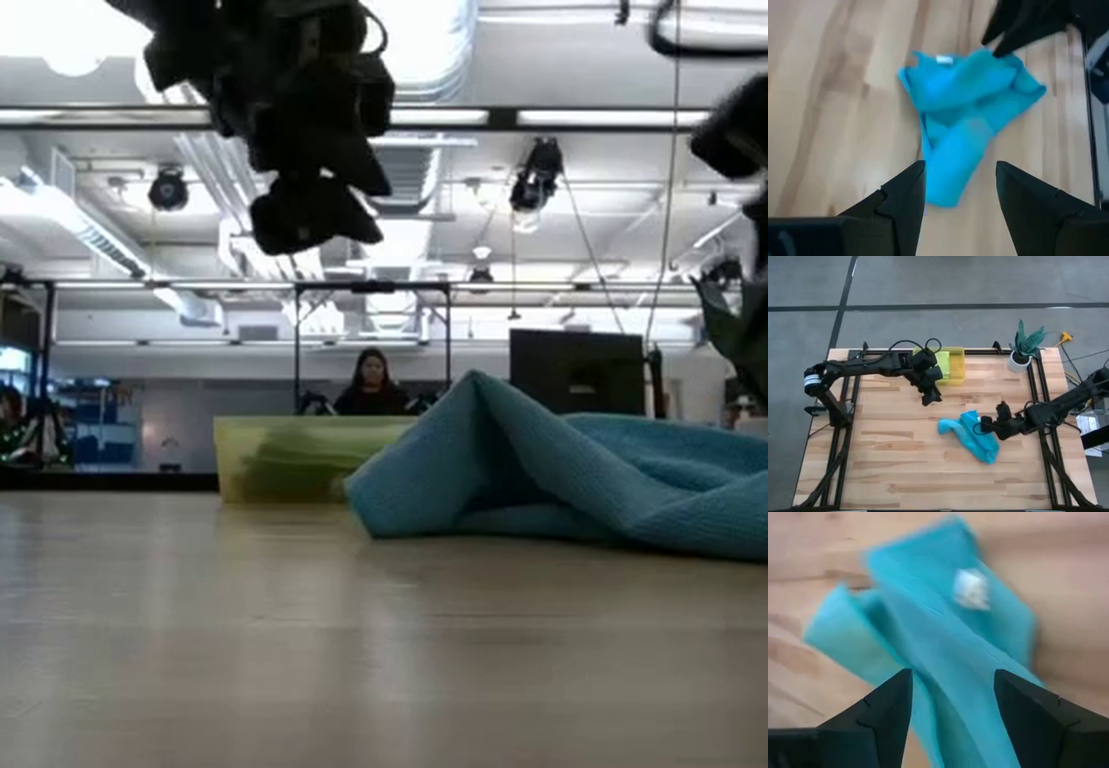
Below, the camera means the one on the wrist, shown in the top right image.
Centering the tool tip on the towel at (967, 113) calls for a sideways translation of 0.026m right.
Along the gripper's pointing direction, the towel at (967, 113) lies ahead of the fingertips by 0.206m.
